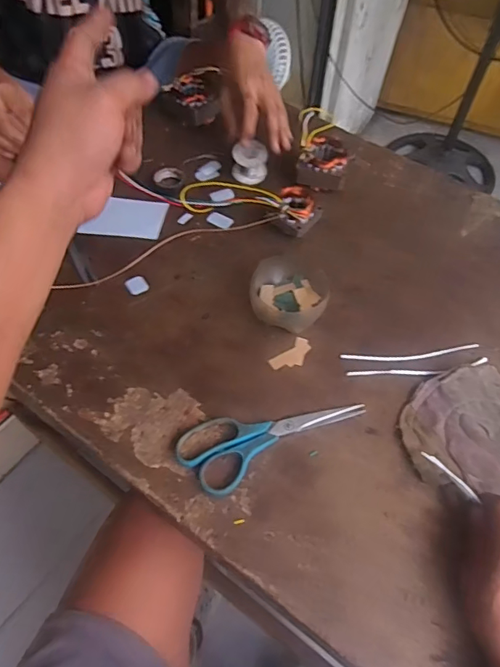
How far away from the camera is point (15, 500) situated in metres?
1.075

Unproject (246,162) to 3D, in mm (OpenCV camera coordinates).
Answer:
(-3, -251, 700)

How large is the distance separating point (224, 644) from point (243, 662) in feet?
0.156

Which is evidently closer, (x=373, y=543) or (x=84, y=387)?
(x=373, y=543)

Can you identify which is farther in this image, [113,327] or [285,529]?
[113,327]

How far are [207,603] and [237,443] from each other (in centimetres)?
61.7

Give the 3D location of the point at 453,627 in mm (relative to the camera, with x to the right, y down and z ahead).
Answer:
(177, 255, 403)

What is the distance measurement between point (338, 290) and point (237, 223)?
18.1 centimetres

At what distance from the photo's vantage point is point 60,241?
0.339 meters

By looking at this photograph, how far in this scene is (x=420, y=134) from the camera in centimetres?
187.6

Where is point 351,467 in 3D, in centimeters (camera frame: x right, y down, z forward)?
(10.5, 13.9, 48.4)

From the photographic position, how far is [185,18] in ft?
5.015

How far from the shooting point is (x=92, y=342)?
564 millimetres

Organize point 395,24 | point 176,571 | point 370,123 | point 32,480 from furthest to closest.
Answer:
point 370,123 → point 395,24 → point 32,480 → point 176,571

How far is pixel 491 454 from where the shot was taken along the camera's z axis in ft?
1.596

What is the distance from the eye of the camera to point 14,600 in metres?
0.987

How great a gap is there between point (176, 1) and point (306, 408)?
5.026 ft

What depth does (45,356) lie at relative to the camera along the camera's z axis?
55.2 centimetres

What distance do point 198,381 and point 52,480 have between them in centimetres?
71.5

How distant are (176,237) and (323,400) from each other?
30.6 centimetres

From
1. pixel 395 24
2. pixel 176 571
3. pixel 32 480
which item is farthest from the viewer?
pixel 395 24

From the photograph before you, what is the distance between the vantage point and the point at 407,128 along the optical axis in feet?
6.284

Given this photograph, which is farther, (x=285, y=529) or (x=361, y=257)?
(x=361, y=257)
